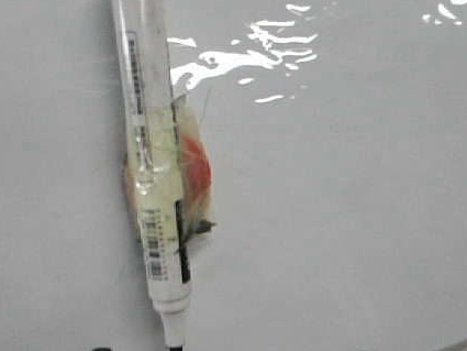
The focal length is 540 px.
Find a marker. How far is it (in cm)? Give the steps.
Pixel: (155, 179)
Endpoints: (134, 179), (181, 174)
Size in the image = √((181 − 134)² + (179 − 174)²) = 47 px
Actual size ≈ 1.7 cm
Depth = focal length × actual size / size in the image = 540 × 1.7 / 47 = 19.5 cm
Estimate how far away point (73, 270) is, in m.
0.202
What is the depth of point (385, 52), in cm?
21.3
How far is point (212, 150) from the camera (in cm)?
20.5
